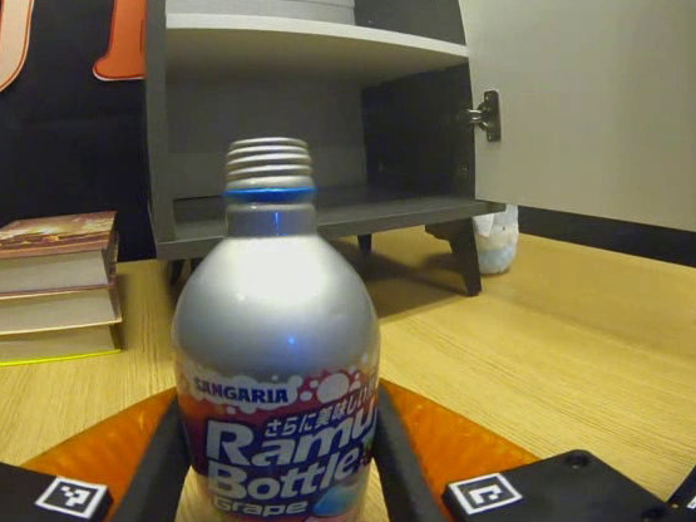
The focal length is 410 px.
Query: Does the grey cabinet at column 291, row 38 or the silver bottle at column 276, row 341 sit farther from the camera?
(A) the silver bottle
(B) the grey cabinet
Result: B
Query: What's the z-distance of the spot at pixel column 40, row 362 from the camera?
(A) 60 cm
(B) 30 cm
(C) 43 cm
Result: B
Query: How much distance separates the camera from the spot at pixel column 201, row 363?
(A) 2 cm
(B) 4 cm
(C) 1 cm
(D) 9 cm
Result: D
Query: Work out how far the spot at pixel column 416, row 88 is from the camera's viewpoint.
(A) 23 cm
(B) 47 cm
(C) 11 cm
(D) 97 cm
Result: B
